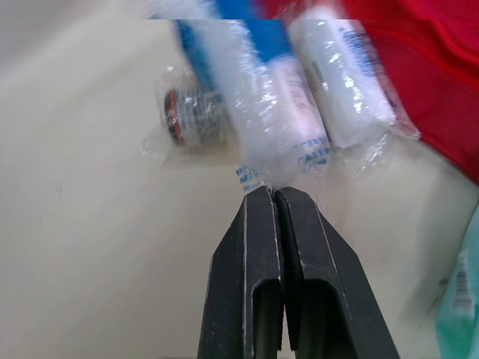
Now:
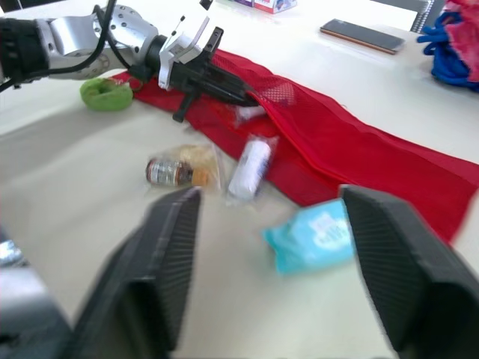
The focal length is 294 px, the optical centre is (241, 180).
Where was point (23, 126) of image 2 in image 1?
out of view
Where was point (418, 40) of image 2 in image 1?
out of view
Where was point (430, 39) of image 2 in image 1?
out of view
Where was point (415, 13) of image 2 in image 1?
out of view
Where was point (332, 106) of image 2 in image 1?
out of view
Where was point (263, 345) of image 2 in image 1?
out of view
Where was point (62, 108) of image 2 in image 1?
out of view
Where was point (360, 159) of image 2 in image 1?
out of view
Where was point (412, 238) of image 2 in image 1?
on the gripper
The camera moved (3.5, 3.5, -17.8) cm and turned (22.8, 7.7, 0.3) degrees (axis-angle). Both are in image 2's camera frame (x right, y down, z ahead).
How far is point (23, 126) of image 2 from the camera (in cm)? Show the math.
In image 1: out of view, so can't triangulate
Estimated depth ≈ 35.0 cm
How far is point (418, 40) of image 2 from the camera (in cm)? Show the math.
In image 1: out of view, so can't triangulate
Estimated depth ≈ 46.2 cm
